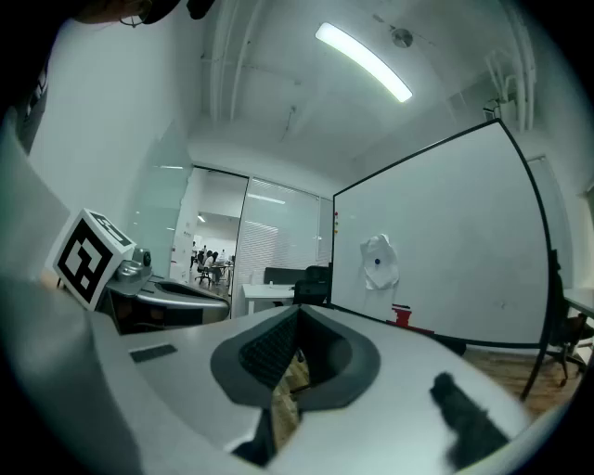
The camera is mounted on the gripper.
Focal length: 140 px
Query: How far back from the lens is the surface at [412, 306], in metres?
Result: Maybe 0.500 metres.
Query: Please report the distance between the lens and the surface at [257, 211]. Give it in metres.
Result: 2.077 metres.
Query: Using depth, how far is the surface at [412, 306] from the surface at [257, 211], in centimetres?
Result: Looks like 207.8 centimetres.
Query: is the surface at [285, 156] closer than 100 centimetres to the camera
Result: no
